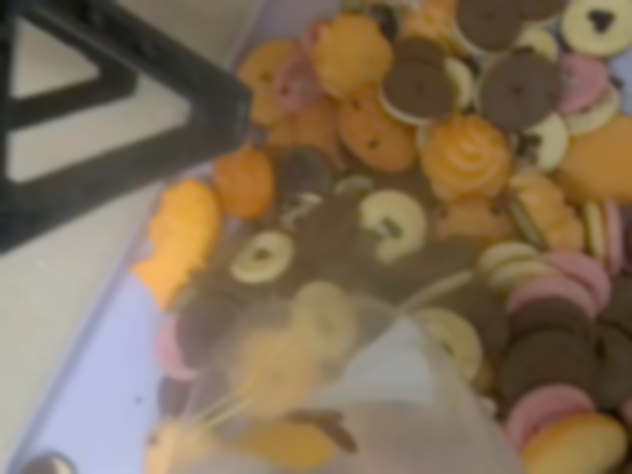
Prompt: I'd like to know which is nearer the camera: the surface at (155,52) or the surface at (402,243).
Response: The surface at (155,52)

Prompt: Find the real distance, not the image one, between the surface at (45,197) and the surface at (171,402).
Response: About 18.8 centimetres

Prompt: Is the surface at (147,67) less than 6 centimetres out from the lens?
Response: No

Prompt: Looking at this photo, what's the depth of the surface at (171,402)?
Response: About 30.6 centimetres

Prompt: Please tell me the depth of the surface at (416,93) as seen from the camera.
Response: About 31.9 centimetres

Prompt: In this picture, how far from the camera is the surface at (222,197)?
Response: About 33.4 centimetres

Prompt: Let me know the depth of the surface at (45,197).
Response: About 13.8 centimetres

